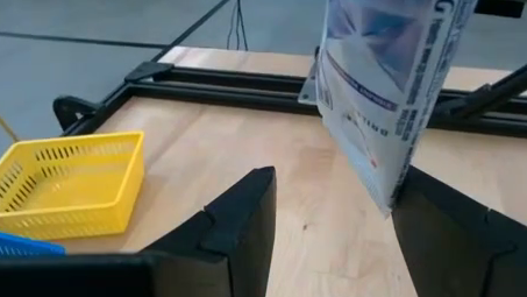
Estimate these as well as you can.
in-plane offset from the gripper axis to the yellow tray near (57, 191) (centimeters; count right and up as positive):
(-28.9, -18.5)
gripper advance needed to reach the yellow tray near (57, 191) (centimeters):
28.1
